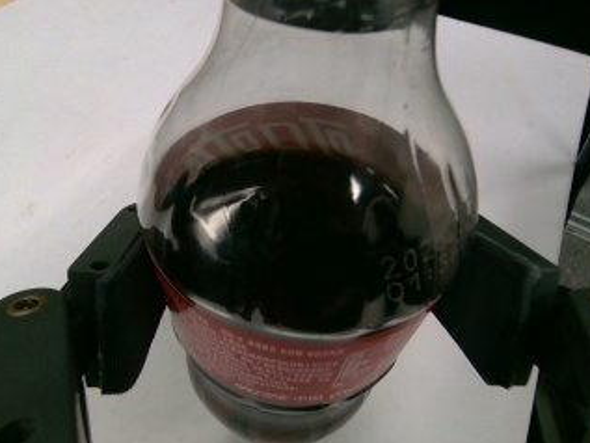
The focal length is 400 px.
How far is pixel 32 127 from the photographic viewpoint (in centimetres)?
25.9

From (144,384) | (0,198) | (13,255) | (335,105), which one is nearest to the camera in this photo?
(335,105)

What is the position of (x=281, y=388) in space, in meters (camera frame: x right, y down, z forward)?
(-0.003, 0.035, 0.084)

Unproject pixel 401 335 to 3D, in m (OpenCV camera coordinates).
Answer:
(0.020, 0.022, 0.080)

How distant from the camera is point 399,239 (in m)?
0.071

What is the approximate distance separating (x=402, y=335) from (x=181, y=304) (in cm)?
4.4

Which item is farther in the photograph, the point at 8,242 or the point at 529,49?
the point at 529,49

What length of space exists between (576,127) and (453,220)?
0.996ft

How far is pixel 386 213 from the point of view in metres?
0.069

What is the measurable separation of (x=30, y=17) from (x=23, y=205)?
0.231m

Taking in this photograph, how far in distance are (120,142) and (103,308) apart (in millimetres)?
217

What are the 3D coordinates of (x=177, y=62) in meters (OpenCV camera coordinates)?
(-0.096, -0.130, 0.322)

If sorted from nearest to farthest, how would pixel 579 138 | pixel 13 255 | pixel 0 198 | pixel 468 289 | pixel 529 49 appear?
pixel 468 289 < pixel 13 255 < pixel 0 198 < pixel 579 138 < pixel 529 49

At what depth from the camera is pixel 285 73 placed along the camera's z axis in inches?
2.46

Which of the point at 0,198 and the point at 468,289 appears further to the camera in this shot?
the point at 0,198

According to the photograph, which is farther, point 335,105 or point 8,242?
point 8,242

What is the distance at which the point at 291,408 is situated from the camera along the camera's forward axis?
92mm

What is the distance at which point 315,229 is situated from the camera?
6.7 centimetres

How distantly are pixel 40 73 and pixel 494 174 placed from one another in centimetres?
33.9

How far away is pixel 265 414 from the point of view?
0.312ft

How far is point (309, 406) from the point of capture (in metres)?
0.091

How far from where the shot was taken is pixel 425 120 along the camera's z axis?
6.9cm

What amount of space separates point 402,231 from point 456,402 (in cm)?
14.4
